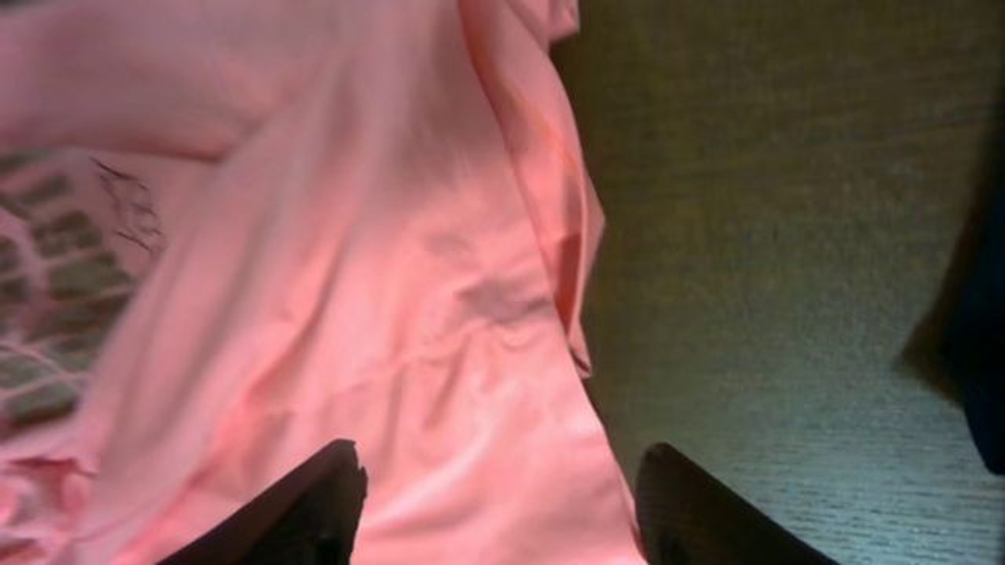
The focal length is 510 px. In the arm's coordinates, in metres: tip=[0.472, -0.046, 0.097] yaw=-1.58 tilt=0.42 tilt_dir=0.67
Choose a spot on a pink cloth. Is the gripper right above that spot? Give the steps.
Pink cloth: pixel (354, 308)
Spot straight below the gripper: (573, 345)
Offset right in the image ≈ -0.094 m
Offset up in the image ≈ 0.010 m
Image right, in the arm's axes = (cos(yaw), sin(yaw)) = (cos(-1.58), sin(-1.58)) = (-0.009, -1.000)
Image up, in the arm's axes = (-sin(yaw), cos(yaw)) = (1.000, -0.009)
Move = offset right * image right + offset up * image up = -0.094 * (-0.009, -1.000) + 0.010 * (1.000, -0.009) = (0.011, 0.094) m
New position = tip + move = (0.472, -0.046) + (0.011, 0.094) = (0.483, 0.048) m
Distance to move = sqrt(0.011^2 + 0.094^2) = 0.095 m
Lined up (within 0.02 m)? 0.095 >= 0.02, so no
